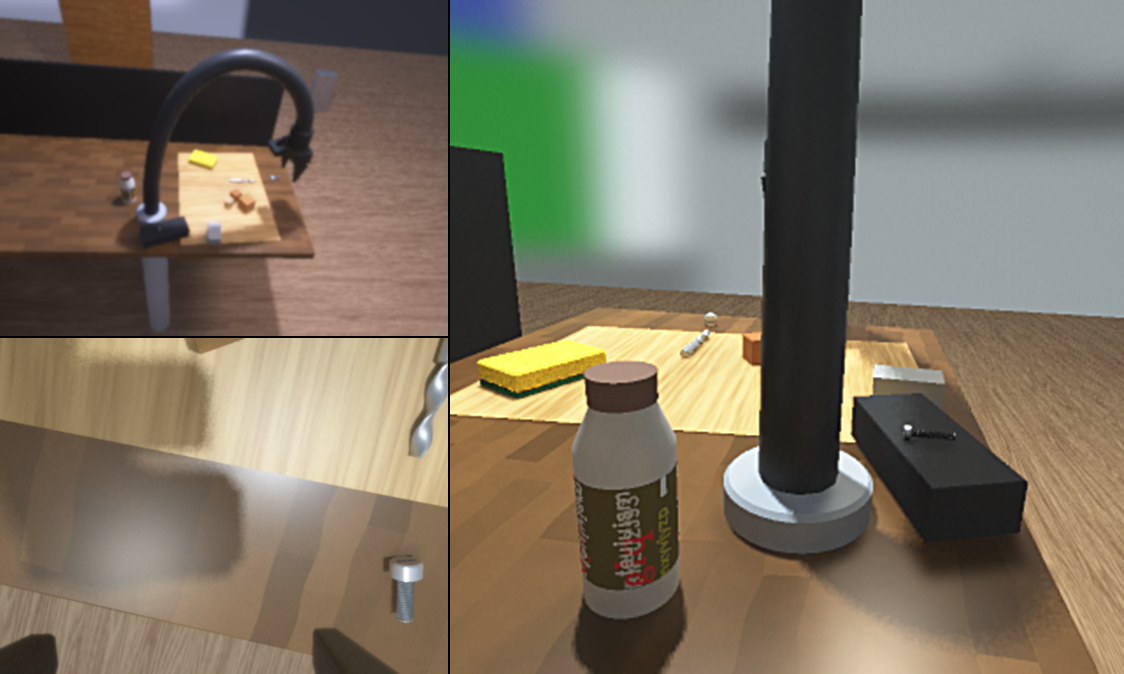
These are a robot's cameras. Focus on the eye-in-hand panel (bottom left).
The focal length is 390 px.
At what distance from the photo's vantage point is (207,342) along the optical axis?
0.191m

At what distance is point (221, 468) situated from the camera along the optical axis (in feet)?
0.747

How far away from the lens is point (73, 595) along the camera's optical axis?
244 millimetres

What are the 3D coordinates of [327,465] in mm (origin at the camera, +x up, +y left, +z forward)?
(24, -61, 225)

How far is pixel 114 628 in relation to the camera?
42.30 inches

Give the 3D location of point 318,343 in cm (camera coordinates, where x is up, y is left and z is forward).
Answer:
(9.1, -5.3, 21.2)

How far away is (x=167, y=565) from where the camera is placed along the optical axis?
240 millimetres

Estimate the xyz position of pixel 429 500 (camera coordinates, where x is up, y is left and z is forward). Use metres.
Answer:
(0.003, -0.126, 0.229)

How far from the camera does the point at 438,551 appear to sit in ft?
0.776

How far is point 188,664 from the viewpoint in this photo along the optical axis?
3.593ft

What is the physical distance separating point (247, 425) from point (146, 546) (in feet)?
0.313

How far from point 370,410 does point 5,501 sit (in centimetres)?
22.0

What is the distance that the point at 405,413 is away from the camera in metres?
0.219

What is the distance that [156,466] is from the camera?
228 mm

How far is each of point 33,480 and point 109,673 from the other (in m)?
1.020

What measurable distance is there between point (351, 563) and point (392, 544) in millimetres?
28
